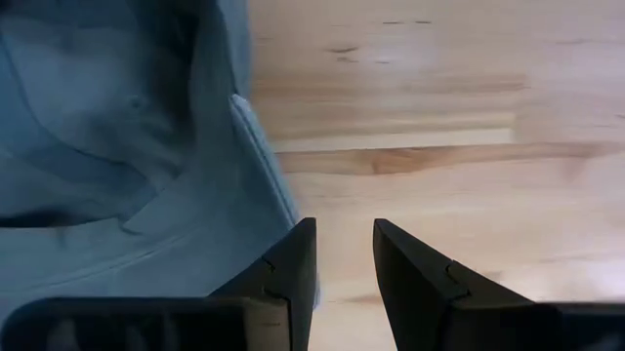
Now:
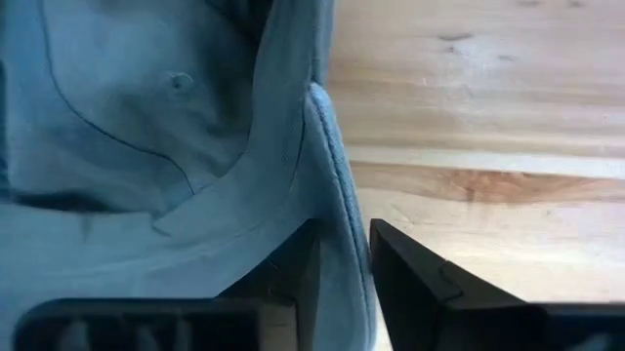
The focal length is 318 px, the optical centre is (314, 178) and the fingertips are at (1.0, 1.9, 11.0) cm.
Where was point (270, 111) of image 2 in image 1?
[208, 118]
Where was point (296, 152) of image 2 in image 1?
[233, 149]
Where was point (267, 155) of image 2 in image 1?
[209, 154]
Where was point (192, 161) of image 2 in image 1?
[152, 166]
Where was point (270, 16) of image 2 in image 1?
[195, 46]
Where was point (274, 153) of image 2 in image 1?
[215, 152]
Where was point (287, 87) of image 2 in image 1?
[216, 100]
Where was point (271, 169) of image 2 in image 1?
[214, 164]
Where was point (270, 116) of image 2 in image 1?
[207, 122]
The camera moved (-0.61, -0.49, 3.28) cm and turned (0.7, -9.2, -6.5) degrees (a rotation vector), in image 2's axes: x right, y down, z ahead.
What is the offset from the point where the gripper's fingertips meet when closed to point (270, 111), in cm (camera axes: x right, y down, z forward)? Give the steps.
Same point in image 1: (208, 118)
Lens distortion: small
Corrected for the turn = (208, 118) rotated by (-0.7, 9.2, 6.5) degrees = (269, 116)
Shift in y = 116 - 111 = 5 px, too small to triangulate
Depth by eye ~ 11.3 cm
Right of the camera = (x - centre x) * depth / focal length = (270 - 314) * 11.3 / 318 = -1.6 cm
Down from the camera = (y - centre y) * depth / focal length = (111 - 178) * 11.3 / 318 = -2.4 cm
Offset = (right, down, depth) - fingertips = (-1.6, -2.4, 11.3) - (1.0, 1.9, 11.0) = (-2.6, -4.3, 0.3) cm
Would closing now pinch that exact spot? no
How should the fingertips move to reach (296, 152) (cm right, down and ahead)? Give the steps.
Same point in image 1: (233, 149)
Lens distortion: small
Corrected for the turn = (233, 149) rotated by (-0.7, 9.2, 6.5) degrees = (289, 148)
Shift in x = 289 - 296 = -7 px, too small to triangulate
Depth by eye ~ 10.6 cm
Right of the camera = (x - centre x) * depth / focal length = (296 - 314) * 10.6 / 318 = -0.6 cm
Down from the camera = (y - centre y) * depth / focal length = (152 - 178) * 10.6 / 318 = -0.9 cm
Offset = (right, down, depth) - fingertips = (-0.6, -0.9, 10.6) - (1.0, 1.9, 11.0) = (-1.6, -2.8, -0.4) cm
Would closing now pinch that exact spot? no
